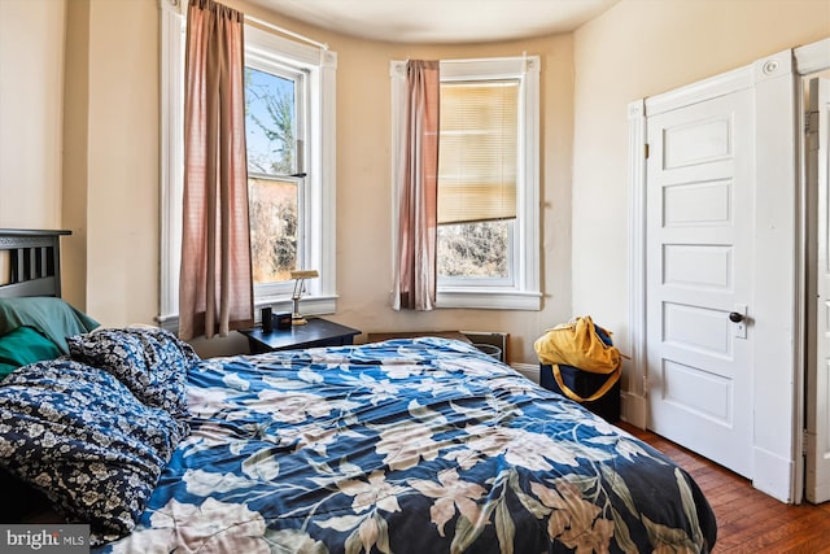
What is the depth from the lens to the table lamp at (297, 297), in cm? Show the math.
Edge pixels: (304, 269), (305, 324)
True size across the line of sight ≈ 36.1 cm
Apparent size = √((305 - 304)² + (324 - 269)²) = 55 px
Focal length ≈ 450 px
Distance from the camera = focal length · true size / apparent size = 450 · 36.1 / 55 = 295.4 cm
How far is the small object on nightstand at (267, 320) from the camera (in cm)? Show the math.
Edge pixels: (266, 306), (267, 334)
True size across the line of sight ≈ 16.8 cm
Apparent size = √((267 - 266)² + (334 - 306)²) = 28 px
Distance from the camera = focal length · true size / apparent size = 450 · 16.8 / 28 = 270.0 cm
